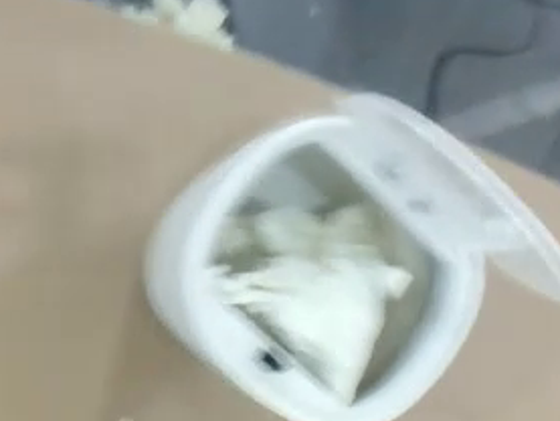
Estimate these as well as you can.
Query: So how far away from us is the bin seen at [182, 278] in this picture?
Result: 30.3 cm
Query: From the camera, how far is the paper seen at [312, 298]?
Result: 33.9 cm
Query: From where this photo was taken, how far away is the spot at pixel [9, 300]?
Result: 40.4 cm
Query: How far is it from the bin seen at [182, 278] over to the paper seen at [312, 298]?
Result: 6.7 cm
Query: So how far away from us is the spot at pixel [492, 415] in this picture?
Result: 50.1 cm
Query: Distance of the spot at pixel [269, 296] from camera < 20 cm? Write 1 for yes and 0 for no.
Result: 0
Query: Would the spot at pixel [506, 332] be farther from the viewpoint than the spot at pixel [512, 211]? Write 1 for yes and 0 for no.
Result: 1
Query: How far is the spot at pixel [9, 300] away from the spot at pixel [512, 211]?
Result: 29.2 cm
